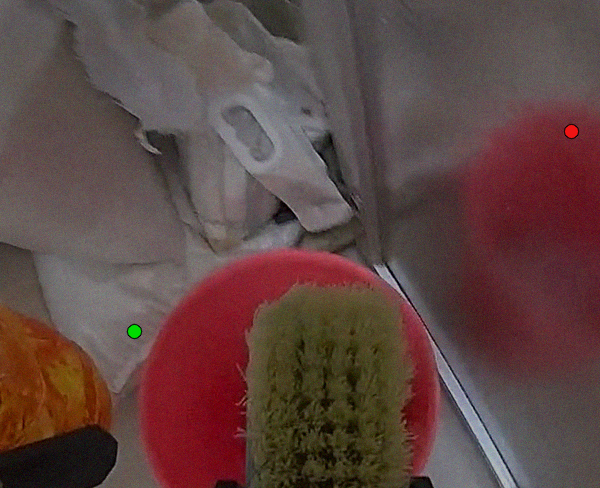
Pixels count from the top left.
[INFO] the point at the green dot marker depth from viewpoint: 47.0 centimeters.
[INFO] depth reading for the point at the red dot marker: 13.3 centimeters.
